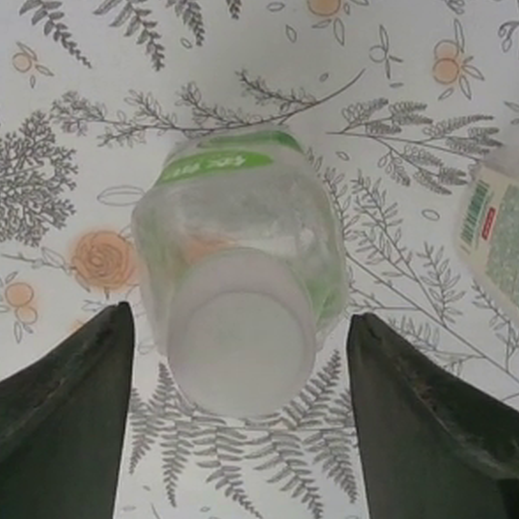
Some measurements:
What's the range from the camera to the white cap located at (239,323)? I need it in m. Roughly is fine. 0.15 m.
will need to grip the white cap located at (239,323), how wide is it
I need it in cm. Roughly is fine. 3 cm.
